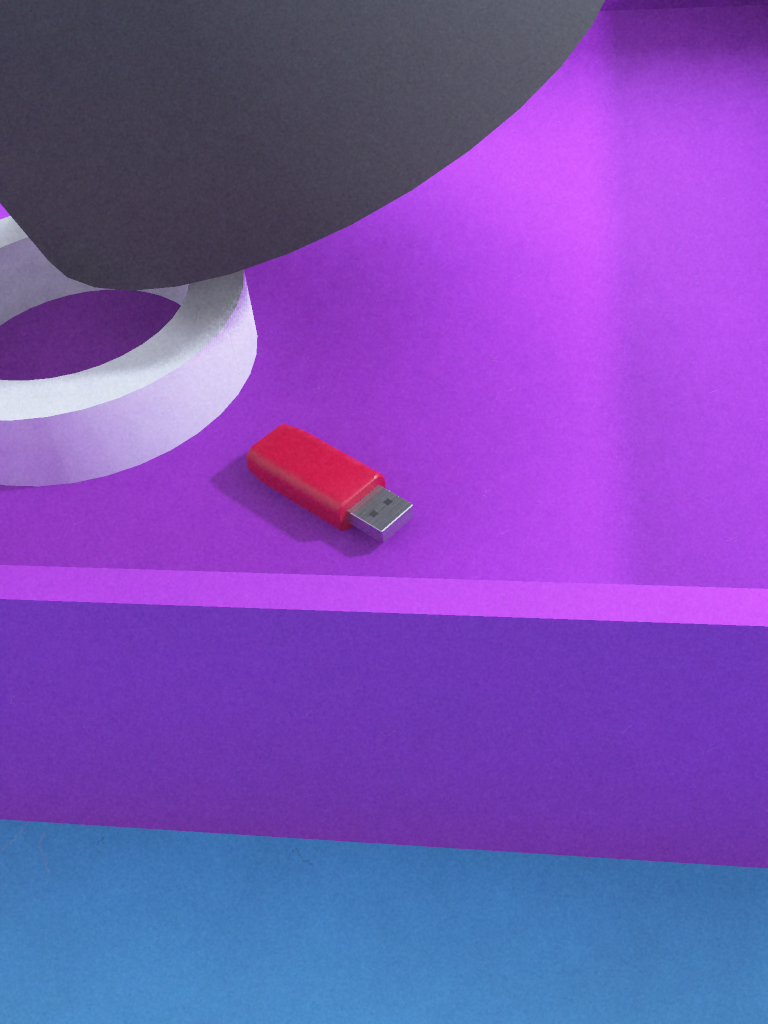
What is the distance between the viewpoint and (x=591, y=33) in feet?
1.588

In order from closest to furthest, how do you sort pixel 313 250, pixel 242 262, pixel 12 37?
pixel 12 37 < pixel 242 262 < pixel 313 250

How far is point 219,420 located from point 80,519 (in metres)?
0.050

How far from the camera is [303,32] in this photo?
25.0 centimetres

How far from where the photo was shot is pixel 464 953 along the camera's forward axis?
0.220m

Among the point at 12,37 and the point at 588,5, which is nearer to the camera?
the point at 12,37

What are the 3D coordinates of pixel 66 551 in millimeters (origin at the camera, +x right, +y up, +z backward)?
(-82, -10, -300)

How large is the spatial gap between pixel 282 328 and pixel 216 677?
17.9 centimetres

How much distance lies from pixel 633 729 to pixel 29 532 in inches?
6.93

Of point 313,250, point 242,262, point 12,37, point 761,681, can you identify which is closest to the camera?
point 761,681

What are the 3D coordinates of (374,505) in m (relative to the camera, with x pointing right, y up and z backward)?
(-0.002, 0.002, -0.291)

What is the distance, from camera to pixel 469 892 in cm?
22.9

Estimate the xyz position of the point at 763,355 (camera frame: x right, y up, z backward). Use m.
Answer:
(0.108, 0.045, -0.330)

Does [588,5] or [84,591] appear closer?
[84,591]

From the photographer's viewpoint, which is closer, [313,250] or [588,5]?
[588,5]

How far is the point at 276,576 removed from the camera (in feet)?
0.625

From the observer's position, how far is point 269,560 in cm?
29.1

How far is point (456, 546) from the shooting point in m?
0.289

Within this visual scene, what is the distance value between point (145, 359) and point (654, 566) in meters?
0.145

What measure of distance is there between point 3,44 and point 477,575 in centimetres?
16.0

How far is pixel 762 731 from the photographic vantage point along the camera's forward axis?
195 mm

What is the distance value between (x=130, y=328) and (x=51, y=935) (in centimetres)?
19.7

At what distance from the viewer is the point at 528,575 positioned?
0.921ft
